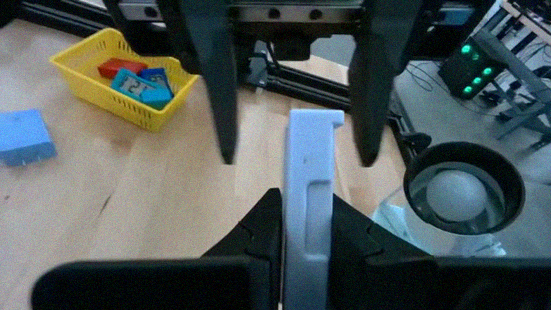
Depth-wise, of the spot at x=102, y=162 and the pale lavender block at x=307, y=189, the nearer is the pale lavender block at x=307, y=189.
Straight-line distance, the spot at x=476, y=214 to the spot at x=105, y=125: 460 millimetres.
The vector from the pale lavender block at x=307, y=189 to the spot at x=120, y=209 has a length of 301 millimetres.
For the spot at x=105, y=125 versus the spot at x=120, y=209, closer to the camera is the spot at x=120, y=209.
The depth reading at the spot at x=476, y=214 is 292 millimetres.
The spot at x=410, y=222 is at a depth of 344 millimetres.
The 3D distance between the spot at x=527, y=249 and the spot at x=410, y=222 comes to 2253 millimetres.
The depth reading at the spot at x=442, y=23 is 129 millimetres.
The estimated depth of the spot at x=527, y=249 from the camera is 1879 millimetres.
